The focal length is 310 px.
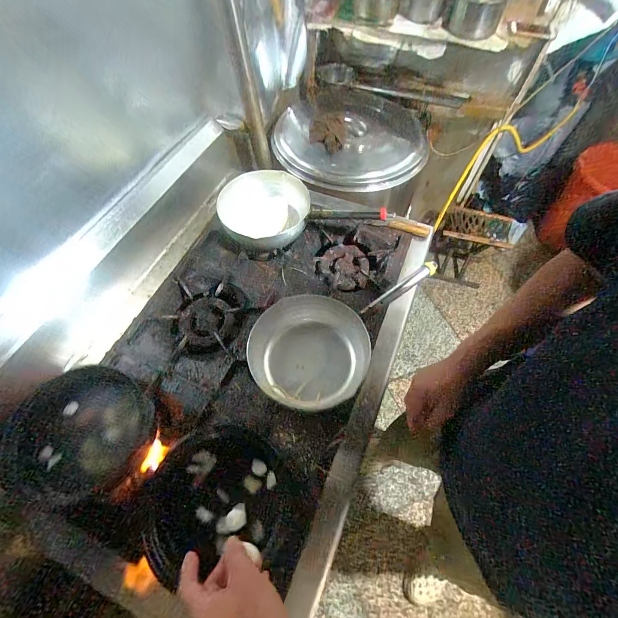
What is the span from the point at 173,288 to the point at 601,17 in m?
1.509

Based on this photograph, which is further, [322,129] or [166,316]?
[322,129]

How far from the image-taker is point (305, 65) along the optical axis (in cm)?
135.0

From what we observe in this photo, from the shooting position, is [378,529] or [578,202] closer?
[378,529]

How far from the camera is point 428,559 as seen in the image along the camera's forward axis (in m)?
1.127

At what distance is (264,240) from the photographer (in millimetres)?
776

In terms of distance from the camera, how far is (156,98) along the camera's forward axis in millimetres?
1043

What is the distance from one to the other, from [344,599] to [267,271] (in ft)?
3.821

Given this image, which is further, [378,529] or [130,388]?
[378,529]

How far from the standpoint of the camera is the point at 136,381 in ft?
2.175

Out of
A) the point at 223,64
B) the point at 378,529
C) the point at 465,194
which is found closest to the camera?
the point at 223,64

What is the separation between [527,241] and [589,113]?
0.712 meters

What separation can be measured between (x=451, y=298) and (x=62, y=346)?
164.8cm

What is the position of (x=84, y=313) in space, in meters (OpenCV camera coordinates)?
(-0.512, 0.009, 0.707)

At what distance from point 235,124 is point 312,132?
0.830 ft

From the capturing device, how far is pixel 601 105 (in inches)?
65.55

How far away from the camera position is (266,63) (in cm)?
114.6

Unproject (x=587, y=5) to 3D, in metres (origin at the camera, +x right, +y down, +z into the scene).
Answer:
(0.834, -0.910, 0.929)

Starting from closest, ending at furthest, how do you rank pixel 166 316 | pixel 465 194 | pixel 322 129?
pixel 166 316
pixel 322 129
pixel 465 194

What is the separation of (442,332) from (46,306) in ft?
5.057

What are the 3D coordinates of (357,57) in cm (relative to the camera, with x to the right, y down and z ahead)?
(20.2, -104.8, 129.1)

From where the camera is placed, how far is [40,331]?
25.99 inches

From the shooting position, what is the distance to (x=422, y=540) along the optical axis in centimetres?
116.1
